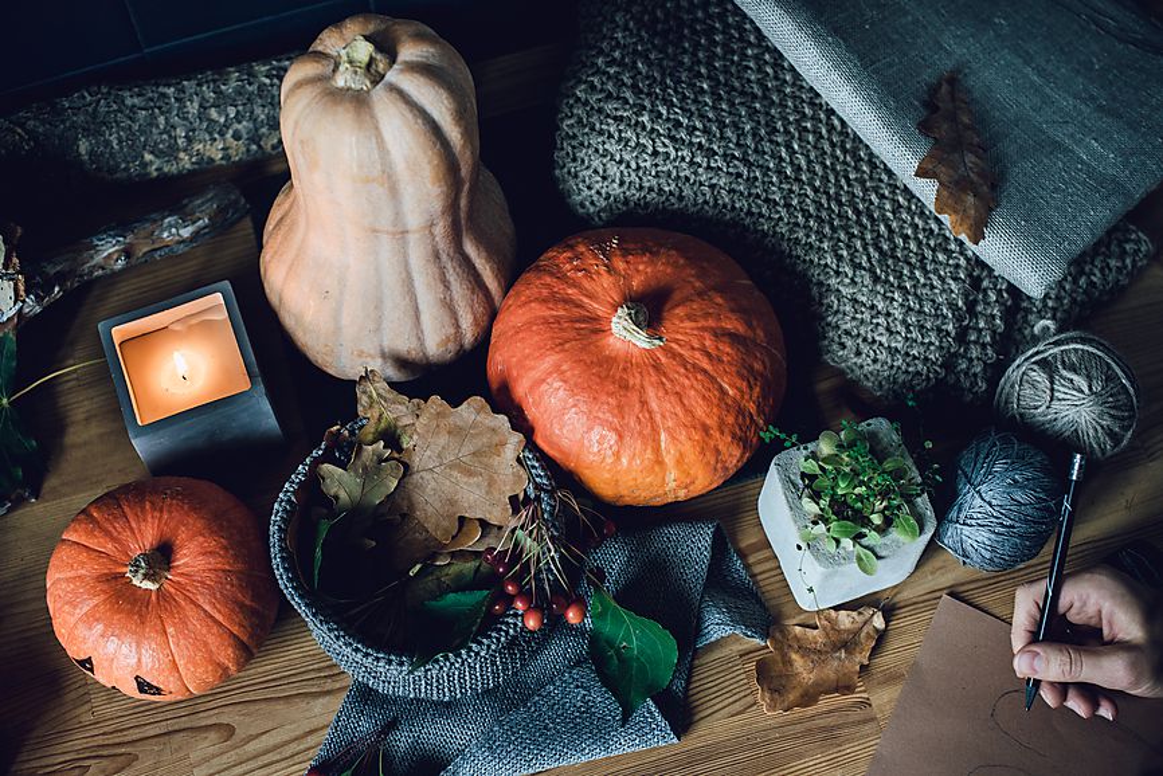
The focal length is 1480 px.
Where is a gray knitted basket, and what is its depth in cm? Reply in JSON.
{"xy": [399, 665], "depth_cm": 92.3}
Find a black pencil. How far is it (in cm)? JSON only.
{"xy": [1056, 565], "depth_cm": 100.2}
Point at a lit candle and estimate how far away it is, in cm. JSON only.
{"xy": [188, 380], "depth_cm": 101.5}
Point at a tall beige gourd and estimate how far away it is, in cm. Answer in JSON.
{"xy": [386, 204], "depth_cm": 95.6}
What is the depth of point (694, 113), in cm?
104.7
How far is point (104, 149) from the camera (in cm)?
113.8
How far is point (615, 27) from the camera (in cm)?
106.9
